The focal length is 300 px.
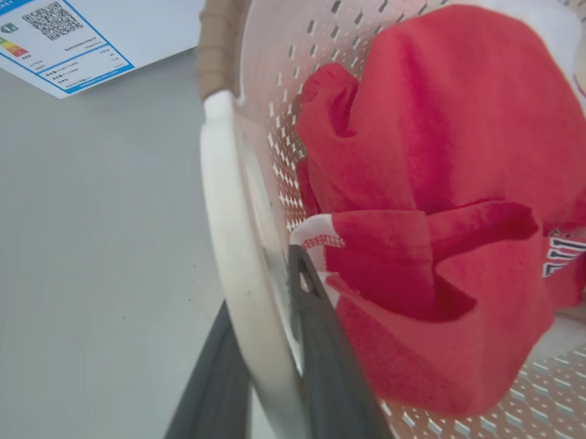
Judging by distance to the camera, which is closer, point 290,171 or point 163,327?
point 290,171

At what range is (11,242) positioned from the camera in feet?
0.761

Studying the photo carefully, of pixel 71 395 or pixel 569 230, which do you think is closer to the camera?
pixel 569 230

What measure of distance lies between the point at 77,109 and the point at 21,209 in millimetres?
97

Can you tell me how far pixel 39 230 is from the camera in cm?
23.0

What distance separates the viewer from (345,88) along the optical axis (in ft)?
0.440

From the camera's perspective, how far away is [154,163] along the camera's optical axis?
22.0 cm

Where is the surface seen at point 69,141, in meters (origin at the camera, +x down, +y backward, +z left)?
(-0.062, -0.223, 0.178)

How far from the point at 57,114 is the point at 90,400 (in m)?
0.237

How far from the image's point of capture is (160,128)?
0.218 m

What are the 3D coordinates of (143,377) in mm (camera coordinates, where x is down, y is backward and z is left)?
(126, -232, 120)

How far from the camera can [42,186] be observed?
0.745 feet

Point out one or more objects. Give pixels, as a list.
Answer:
- white loop handle [233,231]

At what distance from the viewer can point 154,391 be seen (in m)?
0.232

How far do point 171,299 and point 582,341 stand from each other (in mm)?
262

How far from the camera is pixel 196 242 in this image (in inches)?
8.76

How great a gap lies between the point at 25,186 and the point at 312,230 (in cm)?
25.5
